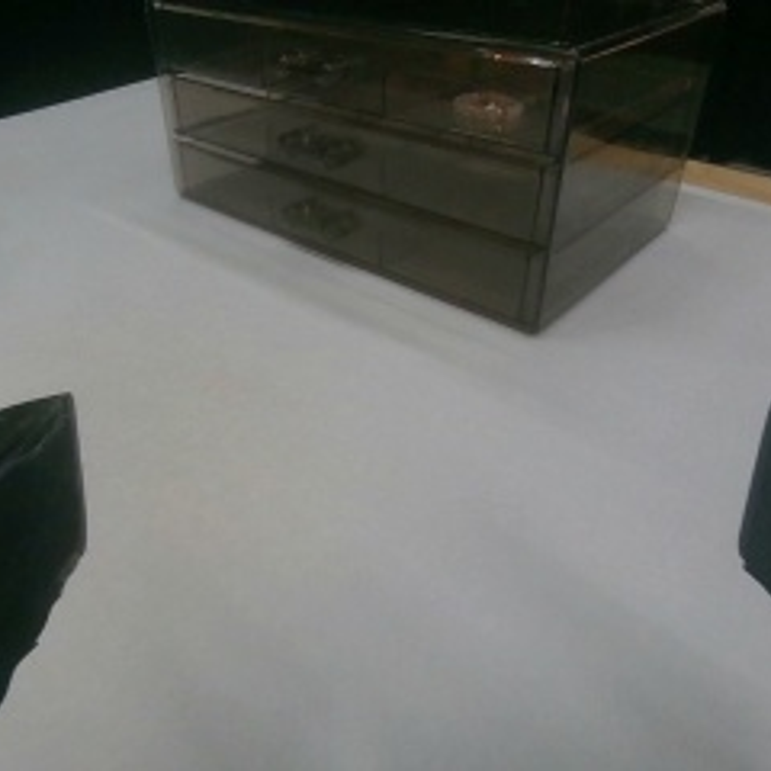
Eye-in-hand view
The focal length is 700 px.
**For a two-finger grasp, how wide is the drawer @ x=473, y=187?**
2.6 cm

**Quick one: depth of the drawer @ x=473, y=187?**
26.4 cm

